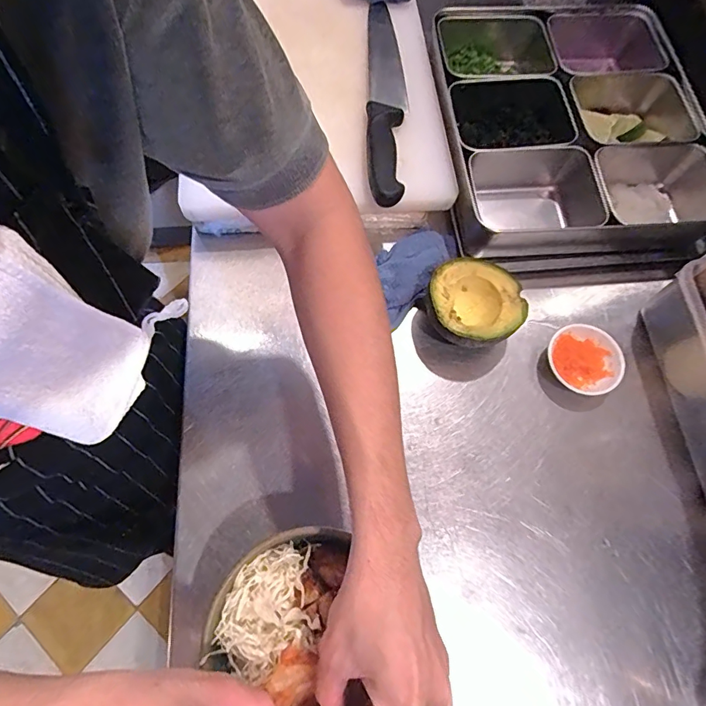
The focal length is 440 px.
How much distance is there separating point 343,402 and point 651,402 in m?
0.378

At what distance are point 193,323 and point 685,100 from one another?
1.976 ft

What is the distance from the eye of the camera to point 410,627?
251mm

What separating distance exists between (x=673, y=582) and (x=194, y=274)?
554 mm

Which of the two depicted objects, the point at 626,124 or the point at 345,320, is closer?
the point at 345,320

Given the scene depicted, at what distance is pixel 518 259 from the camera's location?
50.4 cm

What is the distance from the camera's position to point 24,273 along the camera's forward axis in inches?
7.21

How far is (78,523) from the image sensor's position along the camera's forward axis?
475 millimetres

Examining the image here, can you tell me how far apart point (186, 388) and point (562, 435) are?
0.377m

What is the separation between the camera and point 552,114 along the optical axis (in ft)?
1.753

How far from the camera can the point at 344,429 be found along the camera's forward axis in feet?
0.922

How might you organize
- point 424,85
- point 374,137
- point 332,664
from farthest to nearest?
1. point 424,85
2. point 374,137
3. point 332,664

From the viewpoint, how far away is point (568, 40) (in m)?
0.635

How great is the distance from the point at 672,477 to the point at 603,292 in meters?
0.203

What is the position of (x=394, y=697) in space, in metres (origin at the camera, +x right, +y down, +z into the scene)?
(0.021, 0.182, 0.229)

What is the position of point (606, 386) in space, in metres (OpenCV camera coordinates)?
(0.248, 0.034, 0.447)

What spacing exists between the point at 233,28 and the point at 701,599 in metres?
0.559

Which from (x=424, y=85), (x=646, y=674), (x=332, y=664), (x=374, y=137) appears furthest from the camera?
(x=424, y=85)

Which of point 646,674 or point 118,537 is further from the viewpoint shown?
point 118,537

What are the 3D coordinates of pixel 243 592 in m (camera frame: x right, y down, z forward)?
(-0.082, 0.176, 0.316)

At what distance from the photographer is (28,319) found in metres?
0.191

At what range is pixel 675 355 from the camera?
471 mm

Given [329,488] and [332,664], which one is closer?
[332,664]
